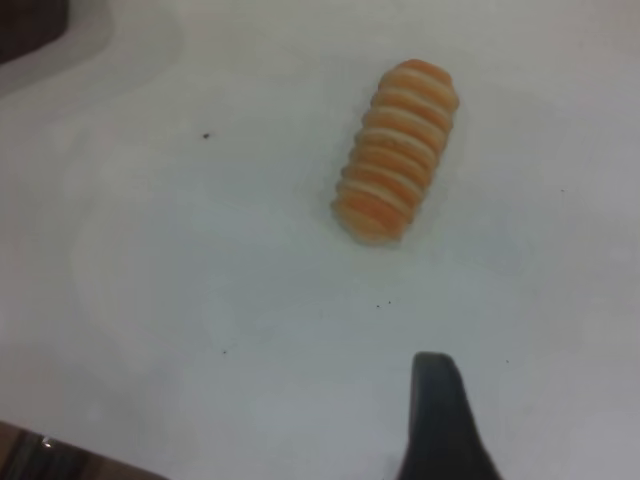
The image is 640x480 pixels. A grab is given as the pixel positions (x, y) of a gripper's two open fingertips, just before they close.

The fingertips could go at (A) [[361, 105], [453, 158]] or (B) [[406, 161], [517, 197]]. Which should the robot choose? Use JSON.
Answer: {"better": "A", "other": "finger_hits_object"}

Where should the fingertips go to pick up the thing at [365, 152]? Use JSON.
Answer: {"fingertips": [[343, 138], [449, 173]]}

